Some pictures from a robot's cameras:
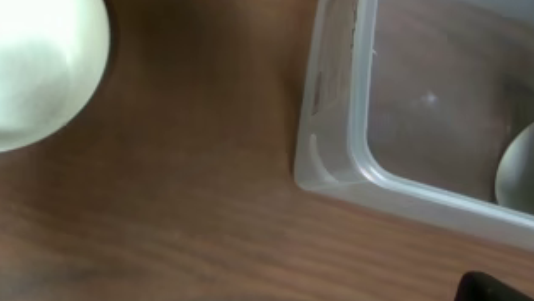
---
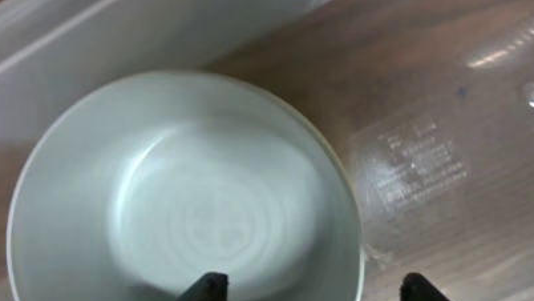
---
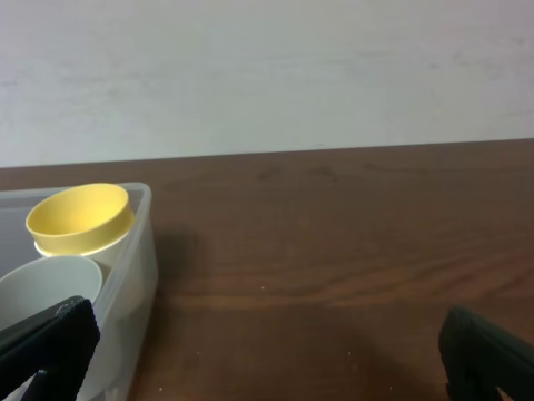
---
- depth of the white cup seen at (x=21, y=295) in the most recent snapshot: 24.3 cm
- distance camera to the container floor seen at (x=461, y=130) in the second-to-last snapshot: 18.3 cm
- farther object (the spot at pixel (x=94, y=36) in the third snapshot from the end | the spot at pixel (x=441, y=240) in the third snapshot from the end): the spot at pixel (x=441, y=240) in the third snapshot from the end
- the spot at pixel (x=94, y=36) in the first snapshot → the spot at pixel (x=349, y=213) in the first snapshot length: 18.2 cm
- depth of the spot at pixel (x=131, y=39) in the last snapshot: 51.6 cm
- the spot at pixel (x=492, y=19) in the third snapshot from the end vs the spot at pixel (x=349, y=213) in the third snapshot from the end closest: the spot at pixel (x=349, y=213) in the third snapshot from the end
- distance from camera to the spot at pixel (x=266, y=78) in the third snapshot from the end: 34.4 cm
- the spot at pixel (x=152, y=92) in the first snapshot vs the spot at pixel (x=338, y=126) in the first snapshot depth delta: 5.5 cm
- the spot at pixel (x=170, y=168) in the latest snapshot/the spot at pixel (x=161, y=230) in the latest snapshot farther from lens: the spot at pixel (x=170, y=168) in the latest snapshot
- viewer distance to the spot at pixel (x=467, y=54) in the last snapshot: 54.4 cm
